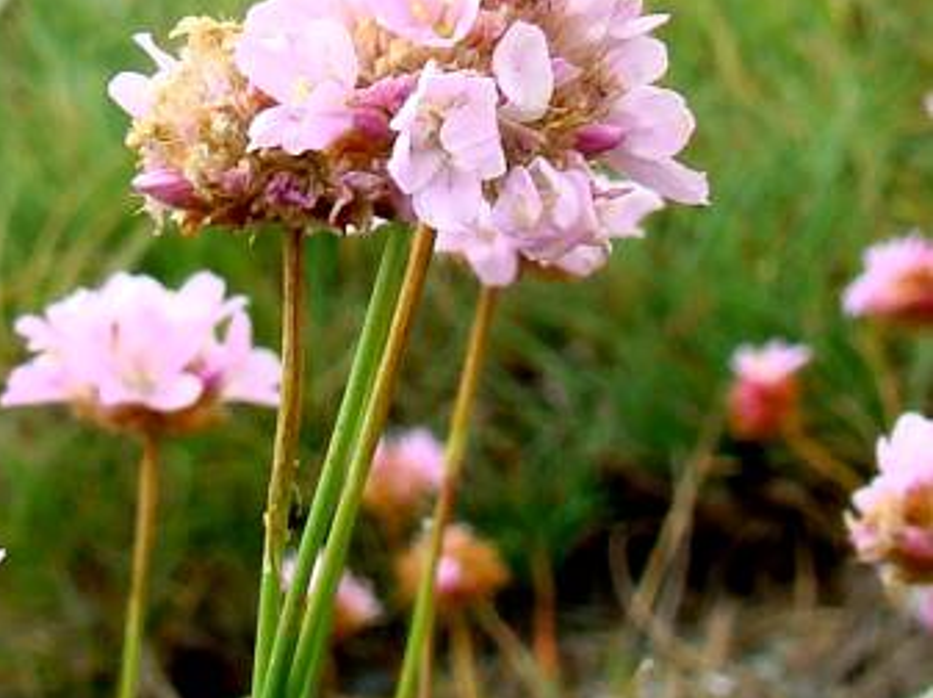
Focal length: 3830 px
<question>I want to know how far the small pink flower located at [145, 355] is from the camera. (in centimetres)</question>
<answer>24.6 centimetres.</answer>
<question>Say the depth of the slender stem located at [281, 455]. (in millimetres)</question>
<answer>205 millimetres.</answer>
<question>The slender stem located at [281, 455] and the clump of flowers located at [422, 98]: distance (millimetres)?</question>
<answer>24 millimetres.</answer>
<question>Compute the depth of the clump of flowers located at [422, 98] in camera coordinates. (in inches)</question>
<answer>7.6 inches.</answer>
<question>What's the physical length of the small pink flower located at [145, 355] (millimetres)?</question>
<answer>17 millimetres.</answer>
